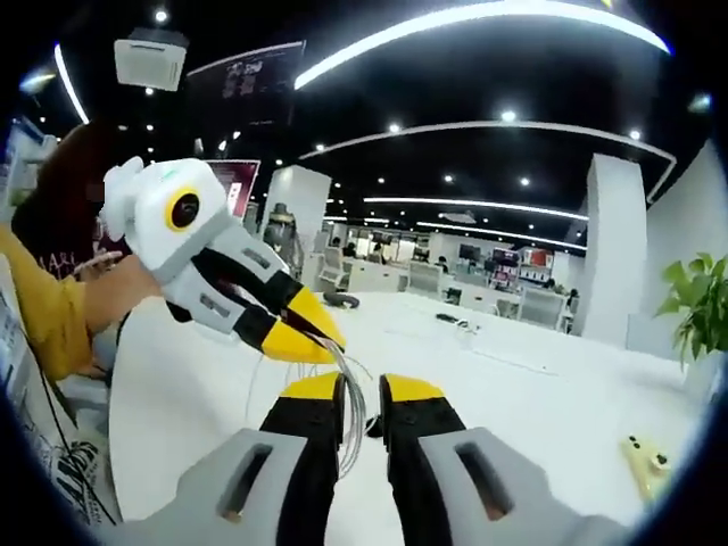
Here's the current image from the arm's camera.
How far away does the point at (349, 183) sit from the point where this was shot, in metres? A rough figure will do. roughly 5.37 metres
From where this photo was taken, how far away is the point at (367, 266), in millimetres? roughly 3267 millimetres
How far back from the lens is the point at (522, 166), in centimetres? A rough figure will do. roughly 289 centimetres
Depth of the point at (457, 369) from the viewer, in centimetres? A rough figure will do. roughly 37 centimetres
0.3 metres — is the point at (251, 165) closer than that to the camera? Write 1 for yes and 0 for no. 0
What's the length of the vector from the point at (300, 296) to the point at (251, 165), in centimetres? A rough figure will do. roughly 80 centimetres
